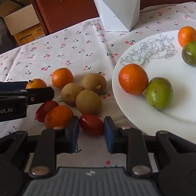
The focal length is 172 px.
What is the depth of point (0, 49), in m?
0.52
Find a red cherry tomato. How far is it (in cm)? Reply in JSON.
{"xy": [91, 124], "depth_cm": 15.8}
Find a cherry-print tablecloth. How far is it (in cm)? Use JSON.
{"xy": [70, 54], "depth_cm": 30.8}
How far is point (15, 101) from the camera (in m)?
0.14
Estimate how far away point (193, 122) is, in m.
0.13
